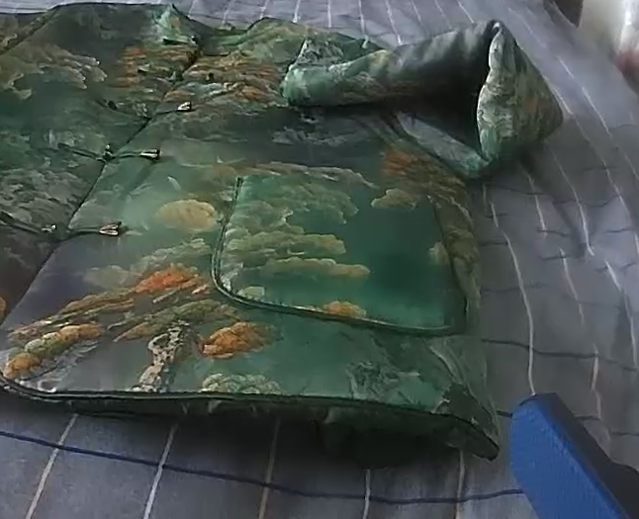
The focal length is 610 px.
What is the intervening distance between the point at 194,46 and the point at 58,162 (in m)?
0.27

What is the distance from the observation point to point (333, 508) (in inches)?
9.61

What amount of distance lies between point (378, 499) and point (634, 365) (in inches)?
8.11

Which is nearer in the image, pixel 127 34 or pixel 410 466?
pixel 410 466

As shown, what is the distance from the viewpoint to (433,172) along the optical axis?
1.483ft

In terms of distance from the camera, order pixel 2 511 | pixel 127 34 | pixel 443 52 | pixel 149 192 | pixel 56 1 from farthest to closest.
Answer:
pixel 56 1
pixel 127 34
pixel 443 52
pixel 149 192
pixel 2 511

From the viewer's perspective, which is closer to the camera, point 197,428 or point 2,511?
point 2,511

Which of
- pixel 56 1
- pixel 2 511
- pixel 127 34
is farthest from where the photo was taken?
pixel 56 1

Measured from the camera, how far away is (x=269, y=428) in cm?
26.8

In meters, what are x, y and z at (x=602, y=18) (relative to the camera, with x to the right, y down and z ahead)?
(0.912, -0.729, 1.666)

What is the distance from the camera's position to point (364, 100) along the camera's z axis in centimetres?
50.2

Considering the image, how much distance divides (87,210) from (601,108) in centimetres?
59.0

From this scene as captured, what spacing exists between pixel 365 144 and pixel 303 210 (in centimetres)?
11.6

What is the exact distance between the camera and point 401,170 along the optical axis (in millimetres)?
432

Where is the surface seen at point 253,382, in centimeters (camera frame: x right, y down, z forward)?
(-2.7, 5.1, 25.0)

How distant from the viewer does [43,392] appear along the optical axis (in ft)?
0.77

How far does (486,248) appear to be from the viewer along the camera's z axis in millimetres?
414

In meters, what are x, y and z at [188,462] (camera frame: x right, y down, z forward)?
(-0.054, 0.087, 0.246)

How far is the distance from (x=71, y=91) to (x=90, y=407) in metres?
0.34

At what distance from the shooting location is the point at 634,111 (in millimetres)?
672

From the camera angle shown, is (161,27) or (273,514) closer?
(273,514)

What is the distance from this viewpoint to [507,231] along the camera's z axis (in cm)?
43.5

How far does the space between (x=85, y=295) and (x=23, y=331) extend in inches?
1.57
